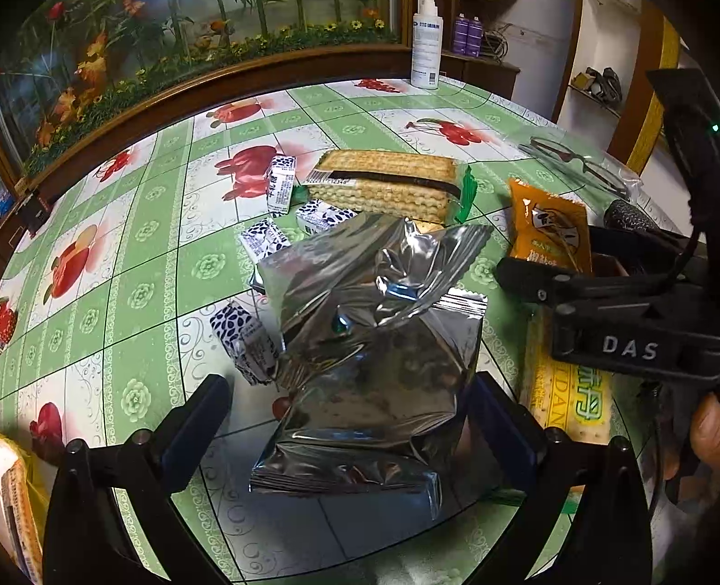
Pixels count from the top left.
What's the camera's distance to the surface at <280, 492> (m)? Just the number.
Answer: 0.074
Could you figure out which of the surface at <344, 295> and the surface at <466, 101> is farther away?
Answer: surface at <466, 101>
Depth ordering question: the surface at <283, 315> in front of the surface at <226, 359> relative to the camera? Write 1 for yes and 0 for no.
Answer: 1
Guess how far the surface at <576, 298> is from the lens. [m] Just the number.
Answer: 0.082
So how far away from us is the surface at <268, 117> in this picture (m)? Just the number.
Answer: 0.278
